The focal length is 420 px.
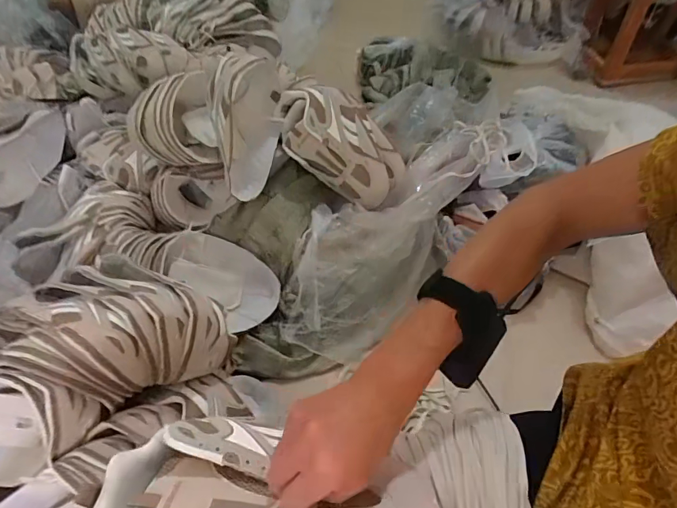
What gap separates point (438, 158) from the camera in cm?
88.5

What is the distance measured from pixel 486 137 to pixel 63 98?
3.222ft

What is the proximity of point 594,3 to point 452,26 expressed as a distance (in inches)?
18.81

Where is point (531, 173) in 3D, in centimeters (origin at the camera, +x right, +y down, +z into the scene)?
(39.0, -16.3, 84.5)

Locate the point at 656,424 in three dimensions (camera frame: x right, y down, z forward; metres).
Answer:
(0.191, 0.103, 0.251)

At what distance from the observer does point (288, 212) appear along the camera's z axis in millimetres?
810

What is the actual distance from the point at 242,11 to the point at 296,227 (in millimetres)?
687

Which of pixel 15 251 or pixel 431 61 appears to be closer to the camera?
pixel 15 251

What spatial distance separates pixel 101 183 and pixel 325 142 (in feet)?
1.522

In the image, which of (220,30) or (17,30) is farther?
(17,30)

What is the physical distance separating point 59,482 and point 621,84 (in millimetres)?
1737

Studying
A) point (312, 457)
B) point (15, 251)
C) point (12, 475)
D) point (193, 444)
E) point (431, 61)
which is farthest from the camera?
point (431, 61)

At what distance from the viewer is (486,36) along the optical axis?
1.644 m

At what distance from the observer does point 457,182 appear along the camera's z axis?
812 mm

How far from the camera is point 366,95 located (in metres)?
1.214

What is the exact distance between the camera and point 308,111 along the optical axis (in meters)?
0.758

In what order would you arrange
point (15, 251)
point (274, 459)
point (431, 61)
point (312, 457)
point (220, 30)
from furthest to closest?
point (431, 61) → point (220, 30) → point (15, 251) → point (274, 459) → point (312, 457)

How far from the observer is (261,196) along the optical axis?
2.717 ft

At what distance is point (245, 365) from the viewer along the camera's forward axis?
0.779 m

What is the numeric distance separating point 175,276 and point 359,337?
0.369 meters

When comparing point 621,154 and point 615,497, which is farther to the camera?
point 621,154

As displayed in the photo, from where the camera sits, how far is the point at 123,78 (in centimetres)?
97.4

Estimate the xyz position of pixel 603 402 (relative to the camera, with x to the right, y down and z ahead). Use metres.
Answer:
(0.211, 0.118, 0.333)
